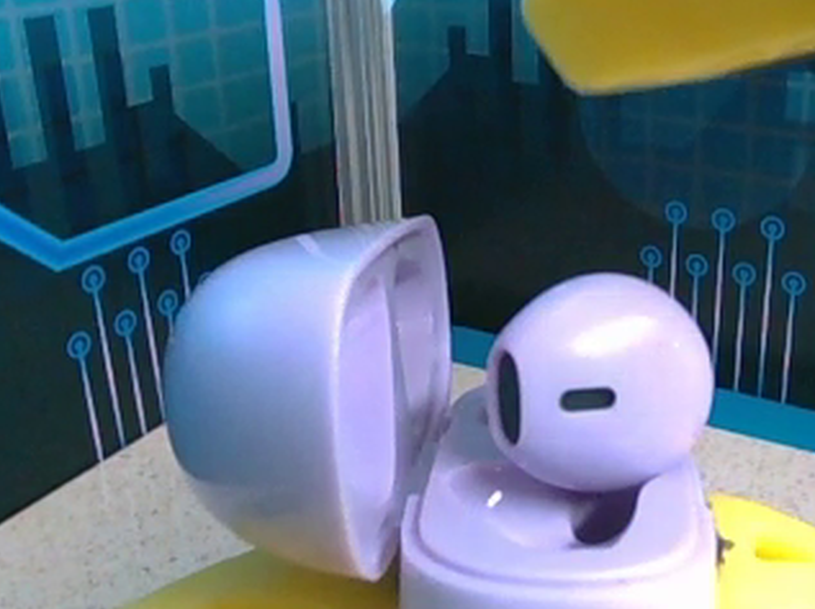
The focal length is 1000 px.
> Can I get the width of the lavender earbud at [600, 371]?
1.5 cm or so.
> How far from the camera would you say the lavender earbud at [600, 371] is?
Depth: 6.4 cm.
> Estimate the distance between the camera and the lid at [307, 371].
It's 5.7 cm away.
